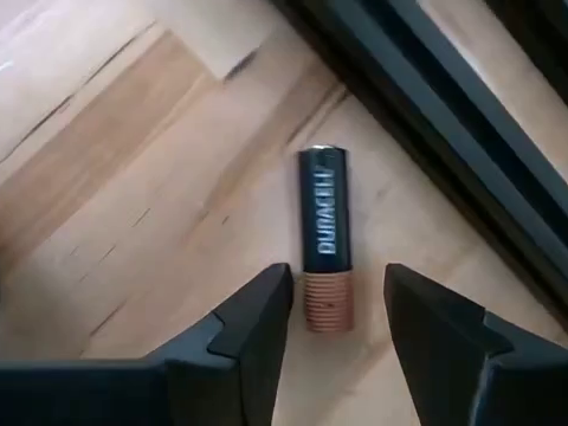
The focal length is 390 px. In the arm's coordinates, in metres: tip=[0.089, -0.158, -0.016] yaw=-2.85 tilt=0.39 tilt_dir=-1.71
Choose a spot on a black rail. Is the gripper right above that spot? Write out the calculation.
Black rail: at (475, 130)
Going straight down, the gripper lands at: (339, 280)
Error right in the picture ≈ 0.033 m
Error up in the picture ≈ 0.041 m
Picture right, in the arm's axes = (cos(yaw), sin(yaw)) = (cos(-2.85), sin(-2.85)) = (-0.958, -0.287)
Picture up, in the arm's axes = (-sin(yaw), cos(yaw)) = (0.287, -0.958)
Move = error right * picture right + error up * picture up = 0.033 * (-0.958, -0.287) + 0.041 * (0.287, -0.958) = (-0.020, -0.049) m
New position = tip + move = (0.089, -0.158) + (-0.020, -0.049) = (0.069, -0.207) m
Distance to move = sqrt((-0.020)^2 + (-0.049)^2) = 0.053 m
Lined up (within 0.02 m)? 0.053 >= 0.02, so no
